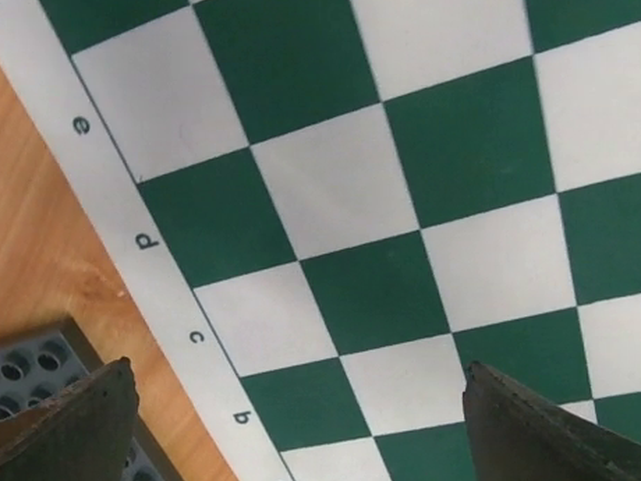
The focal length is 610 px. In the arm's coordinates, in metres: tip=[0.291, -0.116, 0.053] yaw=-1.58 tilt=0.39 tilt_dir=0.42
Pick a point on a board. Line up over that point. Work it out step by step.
Board: at (422, 168)
Spot straight below the gripper: (323, 288)
Gap right in the image ≈ 0.026 m
Gap up in the image ≈ 0.041 m
Image right, in the arm's axes = (cos(yaw), sin(yaw)) = (cos(-1.58), sin(-1.58)) = (-0.009, -1.000)
Image up, in the arm's axes = (-sin(yaw), cos(yaw)) = (1.000, -0.009)
Move = gap right × image right + gap up × image up = 0.026 × (-0.009, -1.000) + 0.041 × (1.000, -0.009) = (0.041, -0.026) m
Goal = tip + move = (0.291, -0.116) + (0.041, -0.026) = (0.332, -0.142) m
Distance to move = √(0.041² + (-0.026)²) = 0.049 m
Lined up already (within 0.02 m)? 0.049 ≥ 0.02, so no
